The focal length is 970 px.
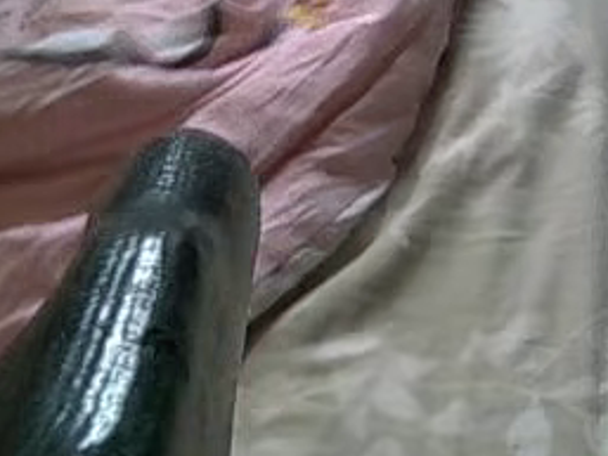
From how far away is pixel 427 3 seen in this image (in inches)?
23.06

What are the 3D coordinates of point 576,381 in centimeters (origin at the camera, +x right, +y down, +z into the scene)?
(12.8, 7.3, 45.3)

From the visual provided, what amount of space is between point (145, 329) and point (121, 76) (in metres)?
0.487

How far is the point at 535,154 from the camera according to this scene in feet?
1.800

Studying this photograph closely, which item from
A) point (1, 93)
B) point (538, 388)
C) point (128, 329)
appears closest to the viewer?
point (128, 329)

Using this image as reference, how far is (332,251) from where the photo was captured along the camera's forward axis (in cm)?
51.6

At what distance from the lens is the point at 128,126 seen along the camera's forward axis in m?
0.536

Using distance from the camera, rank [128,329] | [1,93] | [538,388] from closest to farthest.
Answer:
[128,329], [538,388], [1,93]

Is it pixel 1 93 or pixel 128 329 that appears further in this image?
pixel 1 93

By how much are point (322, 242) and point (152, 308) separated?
0.444 meters

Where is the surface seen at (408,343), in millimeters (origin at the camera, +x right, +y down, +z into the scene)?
(52, 58, 484)

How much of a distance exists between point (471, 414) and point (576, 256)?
0.353 ft

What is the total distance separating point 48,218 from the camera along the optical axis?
522 millimetres

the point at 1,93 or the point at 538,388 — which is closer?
the point at 538,388

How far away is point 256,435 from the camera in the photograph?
1.508ft

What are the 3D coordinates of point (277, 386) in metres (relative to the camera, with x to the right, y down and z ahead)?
(-0.013, 0.076, 0.475)

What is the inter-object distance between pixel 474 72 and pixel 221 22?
0.534 ft

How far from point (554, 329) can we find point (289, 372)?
0.133m

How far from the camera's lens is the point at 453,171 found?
0.547m

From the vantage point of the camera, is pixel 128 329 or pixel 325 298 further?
pixel 325 298

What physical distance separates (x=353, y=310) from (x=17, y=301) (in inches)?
6.57

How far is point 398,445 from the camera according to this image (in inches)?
17.65

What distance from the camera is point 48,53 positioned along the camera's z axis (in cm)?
53.8
